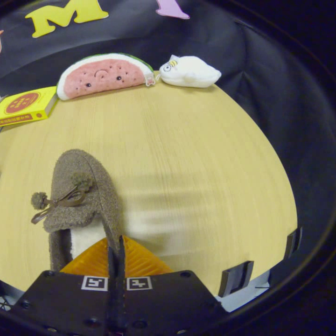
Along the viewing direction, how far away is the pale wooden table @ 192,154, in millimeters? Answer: 293 millimeters
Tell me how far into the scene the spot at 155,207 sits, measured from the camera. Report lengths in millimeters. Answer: 219 millimeters
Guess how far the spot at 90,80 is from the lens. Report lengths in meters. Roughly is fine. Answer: 0.32 meters
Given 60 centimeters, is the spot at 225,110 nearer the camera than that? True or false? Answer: True
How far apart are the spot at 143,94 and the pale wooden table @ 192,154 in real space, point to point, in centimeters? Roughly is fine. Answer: 28 centimeters
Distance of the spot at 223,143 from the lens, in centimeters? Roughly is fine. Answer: 33 centimeters
